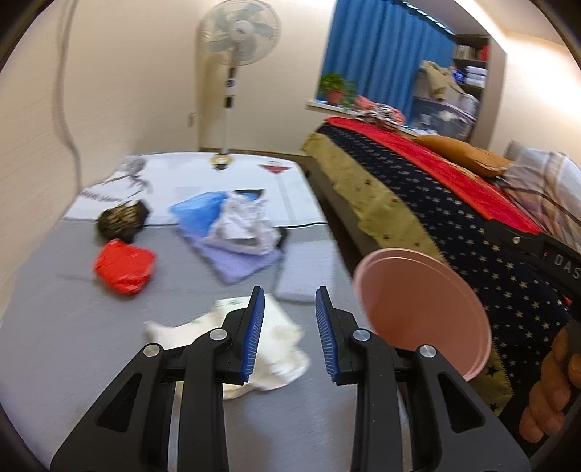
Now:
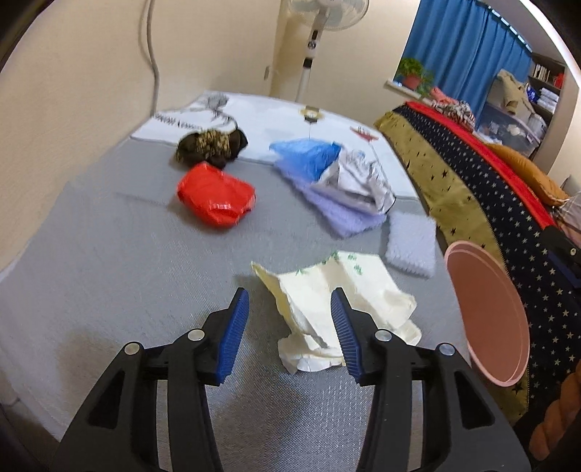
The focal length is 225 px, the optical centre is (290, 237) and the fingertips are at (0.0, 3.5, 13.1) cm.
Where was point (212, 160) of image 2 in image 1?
[122, 233]
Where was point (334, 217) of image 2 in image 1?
[222, 267]
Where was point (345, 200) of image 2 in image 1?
[233, 247]
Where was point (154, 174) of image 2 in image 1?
[80, 253]
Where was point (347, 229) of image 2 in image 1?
[235, 275]
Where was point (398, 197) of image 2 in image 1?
[298, 227]
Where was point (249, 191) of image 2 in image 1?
[148, 258]
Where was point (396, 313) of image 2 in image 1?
[280, 347]
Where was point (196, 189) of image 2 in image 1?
[107, 265]
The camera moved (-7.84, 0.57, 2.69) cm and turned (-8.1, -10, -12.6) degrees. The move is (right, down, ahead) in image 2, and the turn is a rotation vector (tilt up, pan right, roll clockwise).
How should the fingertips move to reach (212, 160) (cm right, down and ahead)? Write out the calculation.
In image 1: (122, 233)
Lens distortion: too large to triangulate
Depth ≈ 24.0 cm
Right of the camera ≈ -9.1 cm
Down from the camera ≈ -9.0 cm
Offset = (right, down, depth) - fingertips = (-9.1, -9.0, 24.0) - (0.0, 3.5, 13.1) = (-9.1, -12.5, 10.9) cm
Between the fingers? no
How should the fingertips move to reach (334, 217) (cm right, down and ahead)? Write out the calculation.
In image 1: (222, 267)
Lens distortion: small
With the camera's turn undone = (222, 267) rotated by (8.1, 10, 12.6) degrees = (262, 224)
Parallax in x = 262 - 334 = -72 px
Pixels from centre = 262 - 290 = -28 px
Depth = (focal length · move right - pixels from centre · move ahead) / parallax = (225 · (-7.84) - (-28) · 2.69) / (-72) = (-1764 - (-75.32)) / (-72) = -1688.68 / (-72) = 23.5 cm
Right of the camera = (x - centre x) · depth / focal length = (334 - 290) · 23.5 / 225 = 4.6 cm
Down from the camera = (y - centre y) · depth / focal length = (217 - 237) · 23.5 / 225 = -2.1 cm
Offset = (right, down, depth) - fingertips = (4.6, -2.1, 23.5) - (0.0, 3.5, 13.1) = (4.6, -5.6, 10.4) cm
Between the fingers? no
